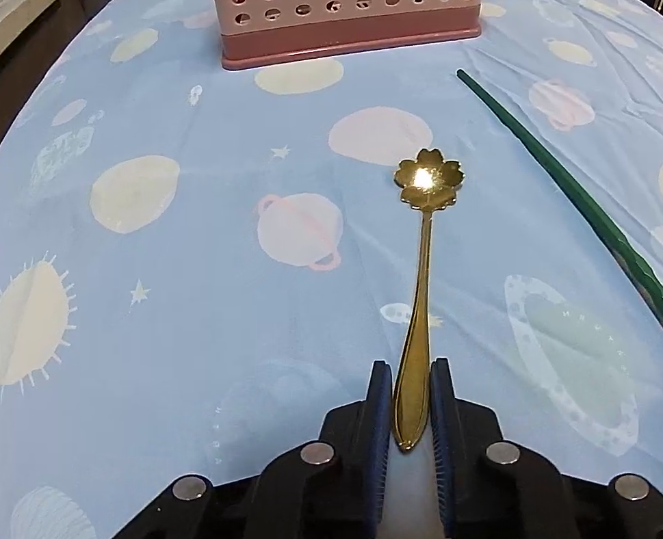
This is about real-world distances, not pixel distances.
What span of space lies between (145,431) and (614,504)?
13.6 centimetres

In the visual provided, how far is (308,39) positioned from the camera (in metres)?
0.242

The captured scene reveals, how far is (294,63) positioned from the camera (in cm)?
24.6

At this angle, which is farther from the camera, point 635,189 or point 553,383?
point 635,189

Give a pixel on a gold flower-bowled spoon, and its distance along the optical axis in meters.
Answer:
(423,256), 0.155 meters

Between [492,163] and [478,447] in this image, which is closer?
[478,447]

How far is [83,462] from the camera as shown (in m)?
0.122

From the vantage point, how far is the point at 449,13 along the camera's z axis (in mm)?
242

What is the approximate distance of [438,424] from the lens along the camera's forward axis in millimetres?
96

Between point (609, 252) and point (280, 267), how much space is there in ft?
0.438

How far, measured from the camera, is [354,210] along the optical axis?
0.559 ft

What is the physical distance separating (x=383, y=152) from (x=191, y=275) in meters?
0.101

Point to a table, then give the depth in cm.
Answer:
[149,338], 14.7 cm

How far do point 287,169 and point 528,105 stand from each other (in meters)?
0.137

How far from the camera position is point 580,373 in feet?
0.397

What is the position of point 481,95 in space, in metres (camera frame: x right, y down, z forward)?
(0.080, -0.098, 0.209)

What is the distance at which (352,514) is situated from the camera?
0.067 meters

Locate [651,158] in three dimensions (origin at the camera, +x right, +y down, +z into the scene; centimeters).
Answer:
(17.2, -6.2, 17.6)

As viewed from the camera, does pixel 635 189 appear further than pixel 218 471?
Yes
